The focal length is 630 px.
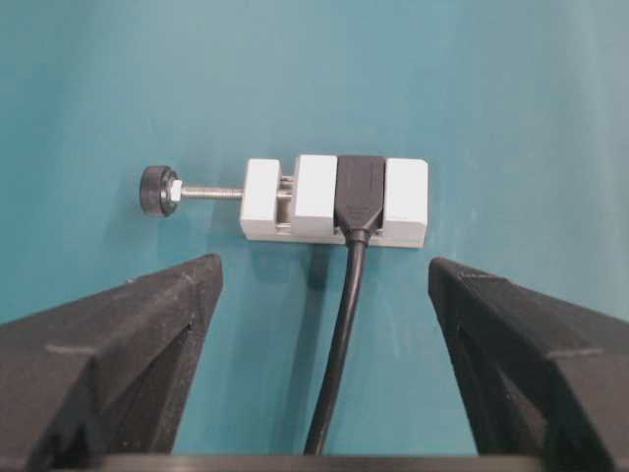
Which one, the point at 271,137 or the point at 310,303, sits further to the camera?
the point at 271,137

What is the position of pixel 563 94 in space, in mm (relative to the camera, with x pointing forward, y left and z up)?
(249, -104, 55)

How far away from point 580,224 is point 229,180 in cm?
13.1

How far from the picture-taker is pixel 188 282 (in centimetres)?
13.7

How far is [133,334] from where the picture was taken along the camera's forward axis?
0.106 m

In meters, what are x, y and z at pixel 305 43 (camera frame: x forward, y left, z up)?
(0.267, -0.001, 0.081)

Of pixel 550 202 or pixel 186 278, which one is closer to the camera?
pixel 186 278

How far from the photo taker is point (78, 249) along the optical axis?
0.232 meters

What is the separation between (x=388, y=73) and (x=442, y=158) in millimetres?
45

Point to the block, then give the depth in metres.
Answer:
(403,197), 0.209 metres

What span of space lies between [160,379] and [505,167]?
6.24 inches

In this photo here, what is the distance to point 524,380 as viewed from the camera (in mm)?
105

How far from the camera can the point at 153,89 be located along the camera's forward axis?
26.2 cm

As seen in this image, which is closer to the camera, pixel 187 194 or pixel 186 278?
pixel 186 278

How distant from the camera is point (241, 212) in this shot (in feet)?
0.701

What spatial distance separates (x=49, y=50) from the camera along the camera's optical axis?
27.4 centimetres

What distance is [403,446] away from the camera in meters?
0.198

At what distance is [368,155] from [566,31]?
0.373 ft
